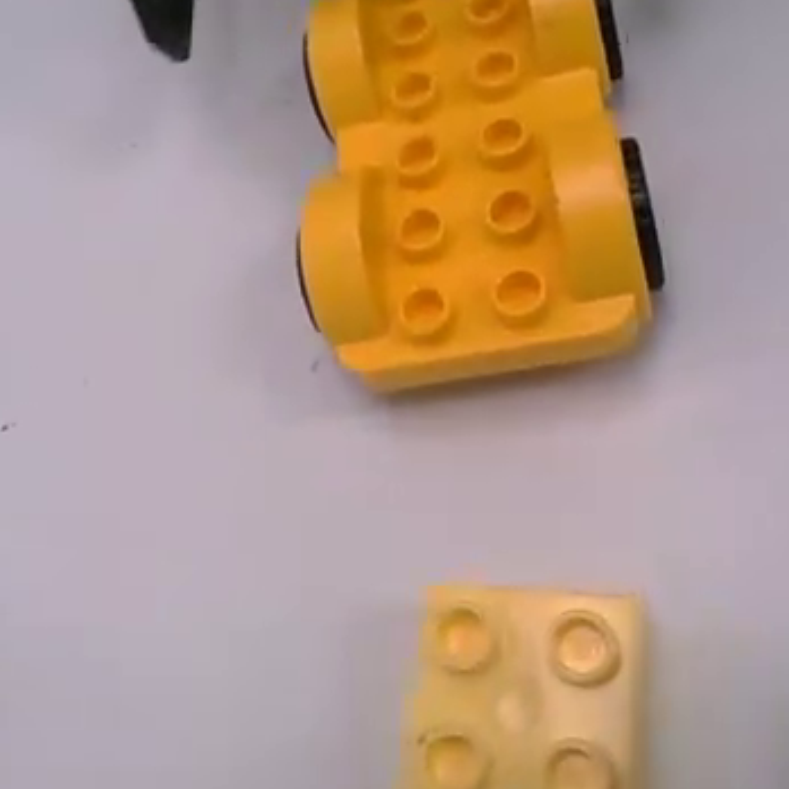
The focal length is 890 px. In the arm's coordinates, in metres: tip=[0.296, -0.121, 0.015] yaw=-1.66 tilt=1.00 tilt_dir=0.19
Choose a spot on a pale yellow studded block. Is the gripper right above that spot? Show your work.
Pale yellow studded block: pixel (521, 765)
Going straight down, the gripper lands at: (487, 690)
Offset right in the picture: about 0.004 m
Offset up in the picture: about -0.010 m
Picture right, in the arm's axes = (cos(yaw), sin(yaw)) = (cos(-1.66), sin(-1.66)) = (-0.089, -0.996)
Picture up, in the arm's axes = (-sin(yaw), cos(yaw)) = (0.996, -0.089)
Move = offset right * picture right + offset up * picture up = 0.004 * (-0.089, -0.996) + (-0.010) * (0.996, -0.089) = (-0.010, -0.003) m
New position = tip + move = (0.296, -0.121) + (-0.010, -0.003) = (0.286, -0.124) m
Length of the move = sqrt((-0.010)^2 + (-0.003)^2) = 0.010 m
Lined up (within 0.02 m)? 0.010 < 0.02, so yes
